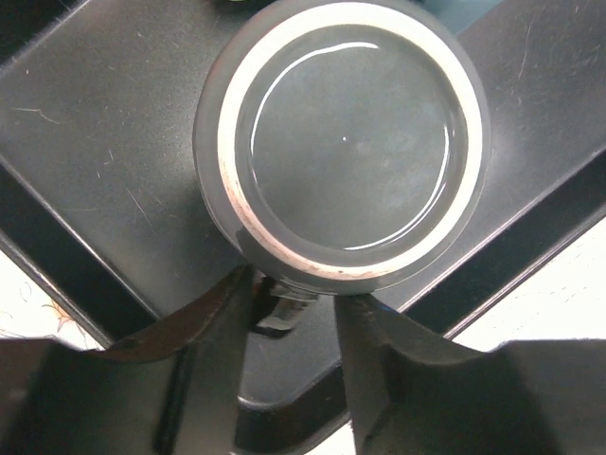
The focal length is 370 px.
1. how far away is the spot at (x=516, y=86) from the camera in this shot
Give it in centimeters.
That's 18.7 cm.
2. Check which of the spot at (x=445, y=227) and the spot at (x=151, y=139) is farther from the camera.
The spot at (x=151, y=139) lies farther out.
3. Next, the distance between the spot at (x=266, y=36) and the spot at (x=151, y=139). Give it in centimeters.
10.4 cm or so.
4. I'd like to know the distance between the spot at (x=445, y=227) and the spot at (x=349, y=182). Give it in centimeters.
approx 2.8 cm
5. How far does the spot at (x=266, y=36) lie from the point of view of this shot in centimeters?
I'd say 8.6 cm.
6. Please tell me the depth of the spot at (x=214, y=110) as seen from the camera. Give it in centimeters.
It's 9.0 cm away.
